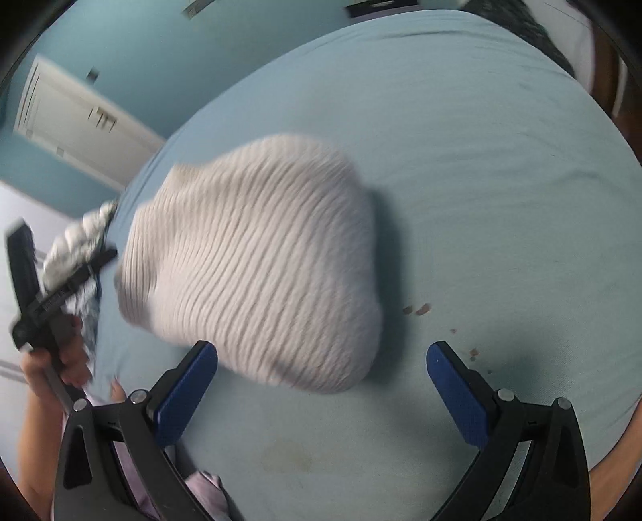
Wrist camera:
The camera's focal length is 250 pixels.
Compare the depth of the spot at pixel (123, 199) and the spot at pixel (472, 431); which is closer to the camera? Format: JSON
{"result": "spot at pixel (472, 431)"}
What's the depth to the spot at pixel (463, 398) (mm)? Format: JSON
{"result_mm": 78}
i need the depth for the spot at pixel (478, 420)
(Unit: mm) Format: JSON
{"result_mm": 65}
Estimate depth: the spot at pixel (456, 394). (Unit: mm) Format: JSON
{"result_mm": 85}
